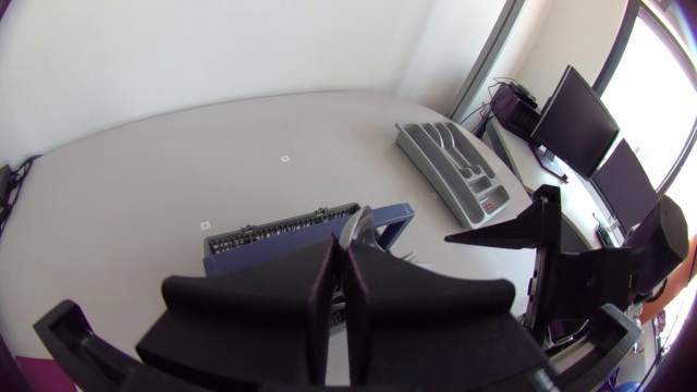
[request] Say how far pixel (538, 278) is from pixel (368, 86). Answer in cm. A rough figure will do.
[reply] About 90 centimetres.
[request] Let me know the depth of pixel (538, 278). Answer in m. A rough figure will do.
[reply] Approximately 0.13 metres.
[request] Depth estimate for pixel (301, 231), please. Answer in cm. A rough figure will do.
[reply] About 19 centimetres from the camera.
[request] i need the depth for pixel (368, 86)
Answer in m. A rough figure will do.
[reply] 0.92 metres, roughly.
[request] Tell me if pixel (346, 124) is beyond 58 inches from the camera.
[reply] no
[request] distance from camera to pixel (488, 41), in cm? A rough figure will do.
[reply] I'd say 72 centimetres.
